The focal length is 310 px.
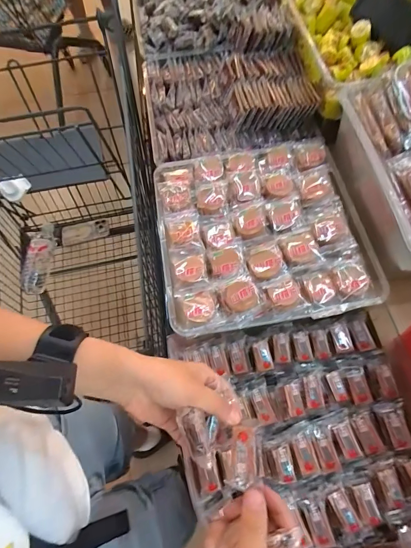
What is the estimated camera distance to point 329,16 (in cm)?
54.7

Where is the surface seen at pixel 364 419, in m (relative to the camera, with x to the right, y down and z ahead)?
(0.203, 0.186, 0.400)

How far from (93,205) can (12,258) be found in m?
0.27

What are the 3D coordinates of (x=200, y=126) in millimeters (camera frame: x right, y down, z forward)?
(-10, -274, 580)

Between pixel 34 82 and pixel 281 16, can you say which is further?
pixel 34 82

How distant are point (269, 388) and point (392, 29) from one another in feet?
2.03

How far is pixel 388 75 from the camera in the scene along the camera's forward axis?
0.45 meters

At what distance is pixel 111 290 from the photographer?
90.0 centimetres

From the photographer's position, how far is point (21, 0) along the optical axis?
123.9cm

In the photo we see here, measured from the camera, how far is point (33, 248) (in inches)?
34.75

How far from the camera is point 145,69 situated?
642 mm

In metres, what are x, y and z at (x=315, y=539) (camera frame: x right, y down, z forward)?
(0.123, 0.299, 0.352)

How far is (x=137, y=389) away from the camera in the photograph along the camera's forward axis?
0.943 feet

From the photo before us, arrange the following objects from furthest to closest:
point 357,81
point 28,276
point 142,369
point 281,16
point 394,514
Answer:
point 28,276, point 281,16, point 357,81, point 394,514, point 142,369

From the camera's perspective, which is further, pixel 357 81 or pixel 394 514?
pixel 357 81

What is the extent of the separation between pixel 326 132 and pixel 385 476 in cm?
54.4

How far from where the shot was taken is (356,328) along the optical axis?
44.5cm

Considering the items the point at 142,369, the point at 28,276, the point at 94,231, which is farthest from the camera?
the point at 94,231

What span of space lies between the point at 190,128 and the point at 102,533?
617 millimetres

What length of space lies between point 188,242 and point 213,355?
0.16 m

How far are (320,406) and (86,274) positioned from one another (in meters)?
0.74

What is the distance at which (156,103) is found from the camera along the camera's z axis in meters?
0.60

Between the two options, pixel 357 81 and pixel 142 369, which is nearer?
pixel 142 369
